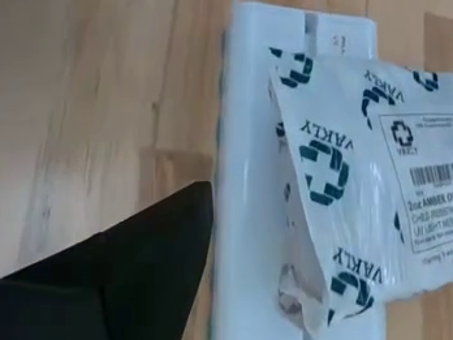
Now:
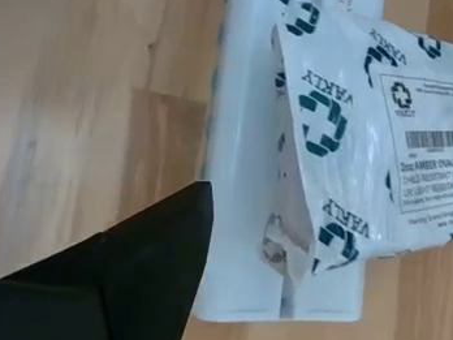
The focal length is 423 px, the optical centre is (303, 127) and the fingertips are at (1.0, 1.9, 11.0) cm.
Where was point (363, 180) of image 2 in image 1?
[371, 224]
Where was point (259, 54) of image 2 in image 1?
[259, 105]
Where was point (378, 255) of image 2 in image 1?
[395, 298]
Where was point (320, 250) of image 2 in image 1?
[334, 301]
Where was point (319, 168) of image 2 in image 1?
[326, 218]
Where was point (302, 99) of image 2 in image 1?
[303, 150]
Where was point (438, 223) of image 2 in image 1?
out of view
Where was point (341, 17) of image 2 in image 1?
[335, 63]
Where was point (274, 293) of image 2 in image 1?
out of view
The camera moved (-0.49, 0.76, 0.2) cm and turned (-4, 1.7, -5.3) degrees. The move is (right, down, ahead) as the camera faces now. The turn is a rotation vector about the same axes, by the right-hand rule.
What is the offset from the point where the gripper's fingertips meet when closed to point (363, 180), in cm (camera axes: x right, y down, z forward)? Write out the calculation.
Match in image 1: (371, 224)
Lens distortion: small
Corrected for the turn = (371, 224) rotated by (4, -1.7, 5.3) degrees = (350, 198)
Shift in y = 198 − 180 = 18 px
Pixels from centre = 198 − 127 = 71 px
Depth = (focal length × move down − pixels from centre × move ahead) ÷ shift = (423 × 0.76 − 71 × 0.2) ÷ 18 = (321.48 − 14.2) ÷ 18 = 307.28 ÷ 18 = 17.1 cm
Right of the camera = (x − centre x) × depth ÷ focal length = (363 − 303) × 17.1 ÷ 423 = 2.4 cm
Down from the camera = (y − centre y) × depth ÷ focal length = (180 − 127) × 17.1 ÷ 423 = 2.1 cm
Offset = (right, down, depth) − fingertips = (2.4, 2.1, 17.1) − (1.0, 1.9, 11.0) = (1.4, 0.2, 6.1) cm
Between the fingers? no
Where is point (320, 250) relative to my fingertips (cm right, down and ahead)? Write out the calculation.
Match in image 1: (334, 301)
Lens distortion: small
Corrected for the turn = (334, 301) rotated by (4, -1.7, 5.3) degrees = (306, 269)
Shift in y = 269 − 250 = 19 px
Pixels from centre = 269 − 127 = 142 px
Depth = (focal length × move down − pixels from centre × move ahead) ÷ shift = (423 × 0.76 − 142 × 0.2) ÷ 19 = (321.48 − 28.4) ÷ 19 = 293.08 ÷ 19 = 15.4 cm
Right of the camera = (x − centre x) × depth ÷ focal length = (320 − 303) × 15.4 ÷ 423 = 0.6 cm
Down from the camera = (y − centre y) × depth ÷ focal length = (250 − 127) × 15.4 ÷ 423 = 4.5 cm
Offset = (right, down, depth) − fingertips = (0.6, 4.5, 15.4) − (1.0, 1.9, 11.0) = (-0.4, 2.6, 4.4) cm
Between the fingers? no
